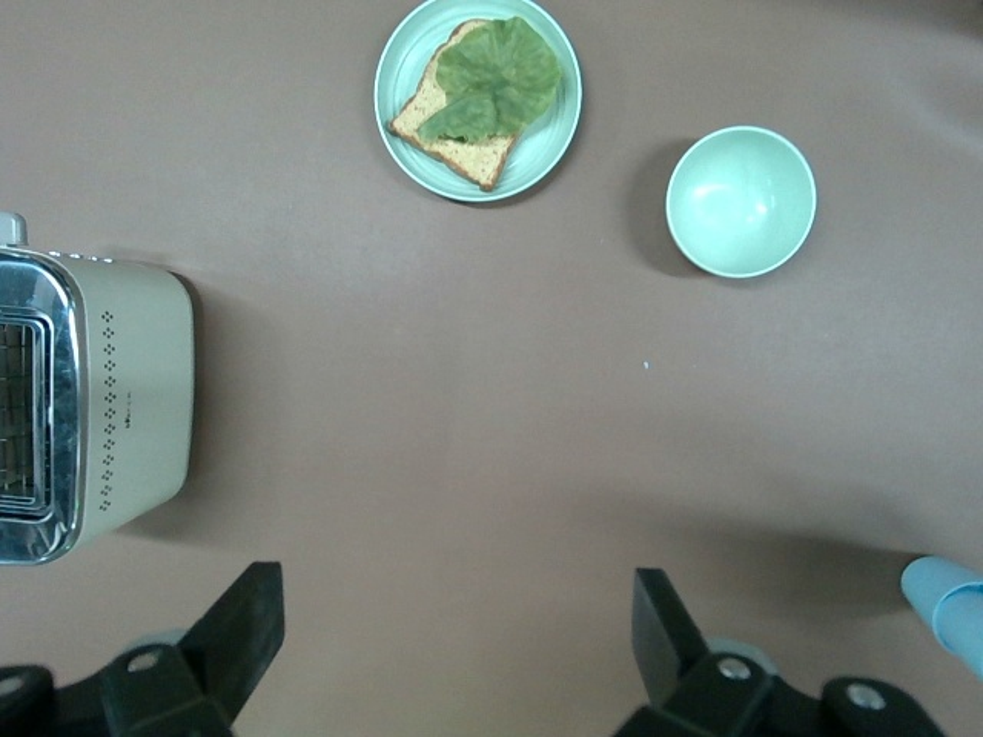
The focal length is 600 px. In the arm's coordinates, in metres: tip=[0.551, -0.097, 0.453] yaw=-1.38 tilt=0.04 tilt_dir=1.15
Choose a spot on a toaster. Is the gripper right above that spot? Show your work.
Toaster: pixel (97, 330)
Spot straight below the gripper: (503, 407)
Error right in the image ~ -0.312 m
Error up in the image ~ 0.086 m
Image right, in the arm's axes = (cos(yaw), sin(yaw)) = (cos(-1.38), sin(-1.38)) = (0.190, -0.982)
Image up, in the arm's axes = (-sin(yaw), cos(yaw)) = (0.982, 0.190)
Move = error right * image right + error up * image up = -0.312 * (0.190, -0.982) + 0.086 * (0.982, 0.190) = (0.025, 0.323) m
Target = tip + move = (0.551, -0.097) + (0.025, 0.323) = (0.576, 0.226) m
Distance to move = sqrt(0.025**2 + 0.323**2) = 0.324 m
Lined up (within 0.02 m)? 0.324 >= 0.02, so no
